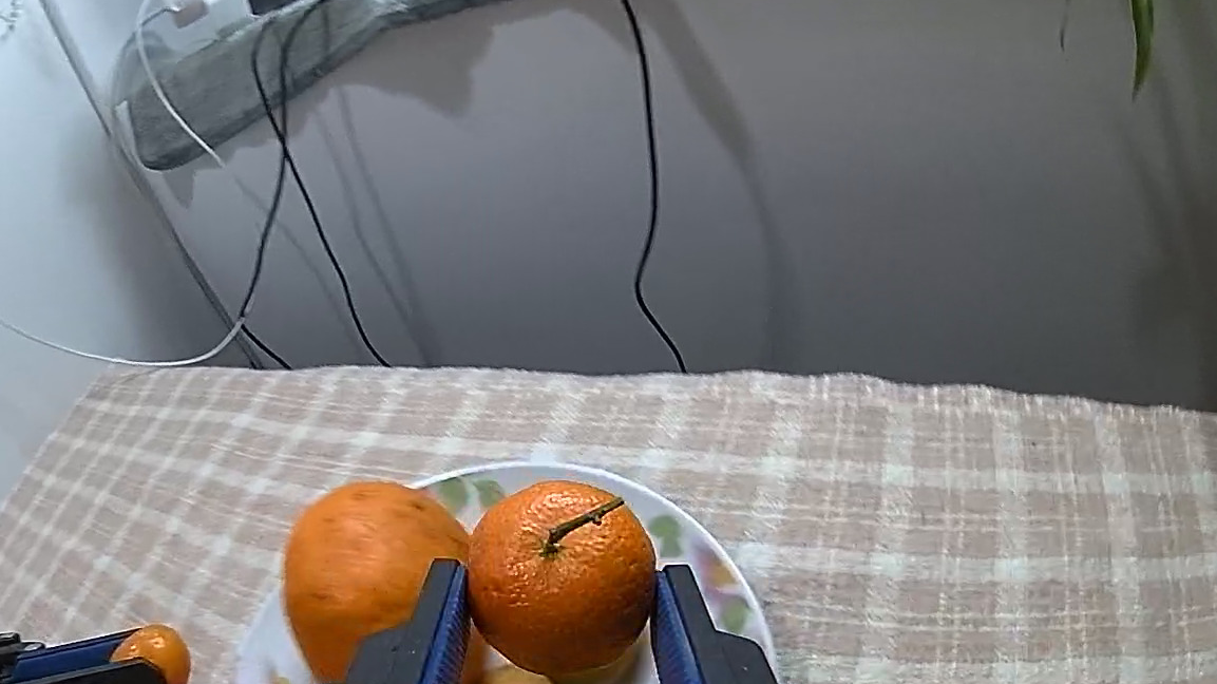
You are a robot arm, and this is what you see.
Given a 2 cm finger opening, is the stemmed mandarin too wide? Yes.
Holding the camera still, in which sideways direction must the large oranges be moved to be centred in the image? Right.
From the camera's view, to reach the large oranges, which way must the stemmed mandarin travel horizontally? Left.
